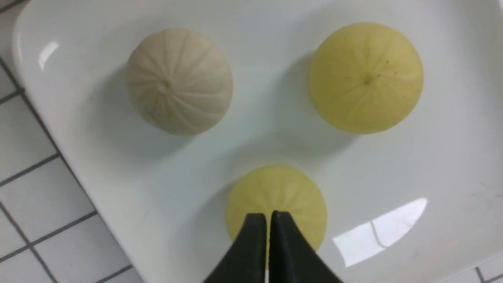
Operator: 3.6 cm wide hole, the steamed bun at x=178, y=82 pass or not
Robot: No.
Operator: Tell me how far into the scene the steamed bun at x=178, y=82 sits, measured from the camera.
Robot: It's 0.151 m away.
